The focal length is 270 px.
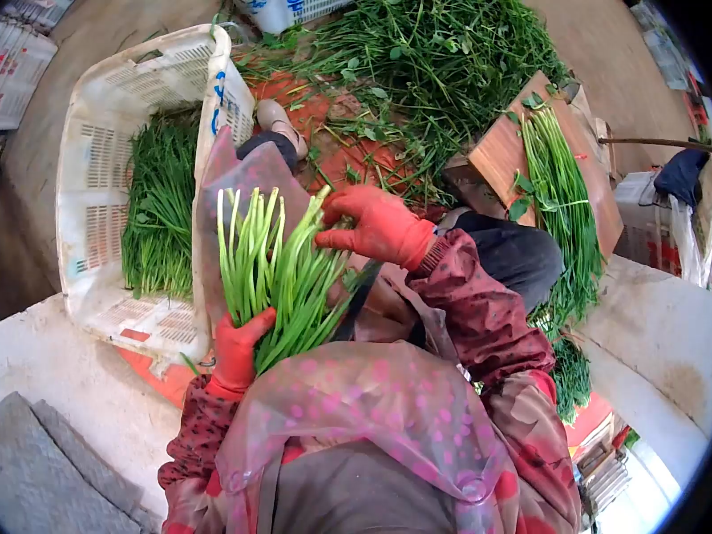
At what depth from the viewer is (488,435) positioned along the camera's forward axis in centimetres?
18.9

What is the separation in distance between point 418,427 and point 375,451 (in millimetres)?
42

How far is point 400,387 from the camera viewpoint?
0.240 metres

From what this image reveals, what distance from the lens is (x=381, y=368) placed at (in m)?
0.276

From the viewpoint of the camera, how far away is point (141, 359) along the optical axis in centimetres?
77.1

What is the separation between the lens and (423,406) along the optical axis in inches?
8.46

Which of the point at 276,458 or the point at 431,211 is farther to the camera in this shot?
the point at 431,211

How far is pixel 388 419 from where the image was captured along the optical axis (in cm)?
21.5

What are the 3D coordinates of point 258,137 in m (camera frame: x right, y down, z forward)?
(-0.220, -0.303, 0.554)

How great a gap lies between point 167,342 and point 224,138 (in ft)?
1.426

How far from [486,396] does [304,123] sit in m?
0.756

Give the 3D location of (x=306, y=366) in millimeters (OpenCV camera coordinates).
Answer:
(-52, 107, 277)

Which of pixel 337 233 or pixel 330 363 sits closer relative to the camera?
pixel 330 363

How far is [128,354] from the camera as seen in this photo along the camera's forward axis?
735 mm

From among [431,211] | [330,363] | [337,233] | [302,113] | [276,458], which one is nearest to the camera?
[276,458]

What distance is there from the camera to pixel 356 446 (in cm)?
19.3

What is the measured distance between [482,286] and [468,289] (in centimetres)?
1.8

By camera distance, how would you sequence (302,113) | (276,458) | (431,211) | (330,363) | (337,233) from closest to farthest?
(276,458)
(330,363)
(337,233)
(302,113)
(431,211)

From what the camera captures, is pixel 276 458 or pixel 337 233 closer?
pixel 276 458

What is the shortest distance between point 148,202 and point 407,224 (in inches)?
27.98

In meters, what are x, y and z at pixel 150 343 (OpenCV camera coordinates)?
(-0.441, 0.168, 0.452)

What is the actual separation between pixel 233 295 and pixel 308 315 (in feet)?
0.312

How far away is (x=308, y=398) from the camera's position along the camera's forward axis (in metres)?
0.217
